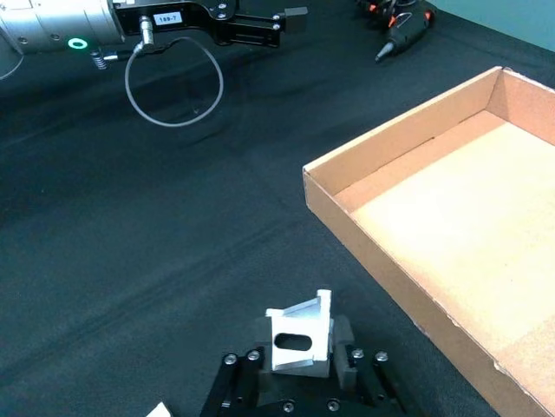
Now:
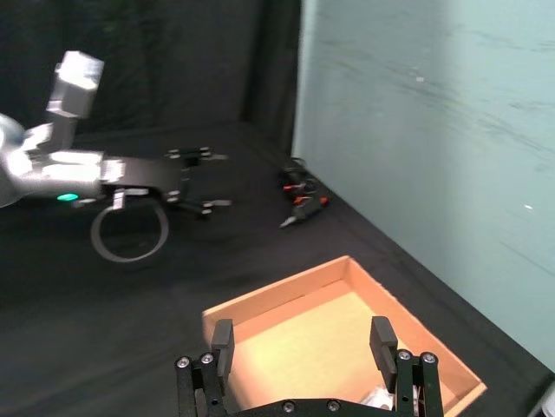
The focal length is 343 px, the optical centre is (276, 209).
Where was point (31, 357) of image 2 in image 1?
[91, 258]
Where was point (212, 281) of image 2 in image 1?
[297, 139]
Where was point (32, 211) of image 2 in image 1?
[59, 101]
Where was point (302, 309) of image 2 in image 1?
[437, 155]
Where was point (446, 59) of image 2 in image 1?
out of view
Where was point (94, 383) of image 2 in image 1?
[173, 281]
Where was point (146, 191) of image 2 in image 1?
[182, 15]
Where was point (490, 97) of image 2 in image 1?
out of view
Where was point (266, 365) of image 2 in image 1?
[406, 232]
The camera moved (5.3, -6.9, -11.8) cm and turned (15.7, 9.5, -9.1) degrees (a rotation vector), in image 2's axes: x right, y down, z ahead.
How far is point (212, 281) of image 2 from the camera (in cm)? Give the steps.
In image 1: (297, 139)
Lens distortion: small
Corrected for the turn = (297, 139) rotated by (-15.7, -9.5, 9.1) degrees = (243, 233)
Disparity in y = 233 − 281 = -48 px
Pixels from centre = 233 − 209 = 24 px
Depth = (focal length × move down − pixels from centre × move ahead) / disparity = (343 × (-6.9) − 24 × (-11.8)) / (-48) = (-2366.7 − (-283.2)) / (-48) = -2083.5 / (-48) = 43.4 cm
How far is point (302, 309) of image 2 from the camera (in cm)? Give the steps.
In image 1: (437, 155)
Lens distortion: small
Corrected for the turn = (437, 155) rotated by (-15.7, -9.5, 9.1) degrees = (371, 270)
Disparity in x = 371 − 302 = 69 px
Pixels from centre = 371 − 276 = 95 px
Depth = (focal length × move right − pixels from centre × move ahead) / disparity = (343 × 5.3 − 95 × (-11.8)) / 69 = (1817.9 − (-1121)) / 69 = 2938.9 / 69 = 42.6 cm
